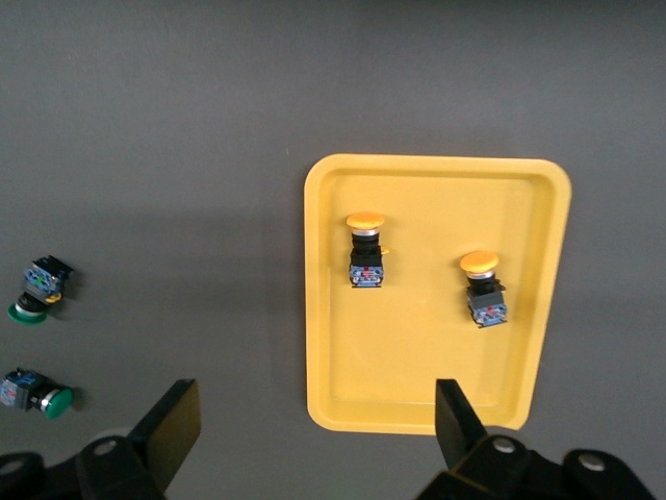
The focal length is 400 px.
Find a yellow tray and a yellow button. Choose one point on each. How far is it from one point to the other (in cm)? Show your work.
Yellow tray: at (382, 343), depth ≈ 48.8 cm
Yellow button: at (477, 263), depth ≈ 42.3 cm
Difference in the image plane ≈ 13.5 cm
Depth difference = 48.8 − 42.3 = 6.5 cm
Distance = √(difference in the image plane² + depth difference²) = √(13.5² + 6.5²) = 15.0 cm
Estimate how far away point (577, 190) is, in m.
0.424
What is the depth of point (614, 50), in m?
0.383
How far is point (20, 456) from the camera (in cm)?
10.2
